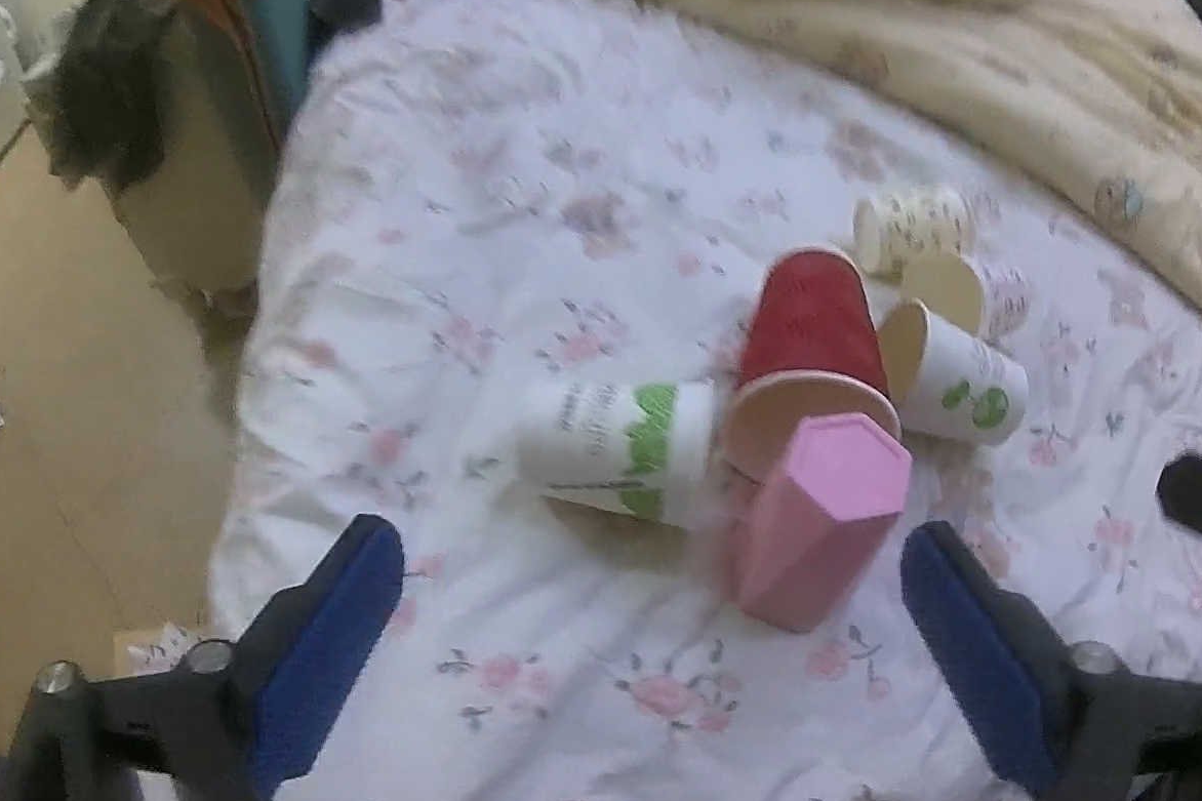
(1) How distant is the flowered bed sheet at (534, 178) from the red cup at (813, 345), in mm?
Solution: 265
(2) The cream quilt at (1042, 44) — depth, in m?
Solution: 0.577
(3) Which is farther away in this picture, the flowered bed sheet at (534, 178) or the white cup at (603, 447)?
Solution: flowered bed sheet
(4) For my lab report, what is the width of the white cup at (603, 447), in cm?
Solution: 5.8
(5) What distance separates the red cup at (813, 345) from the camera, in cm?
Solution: 28.8
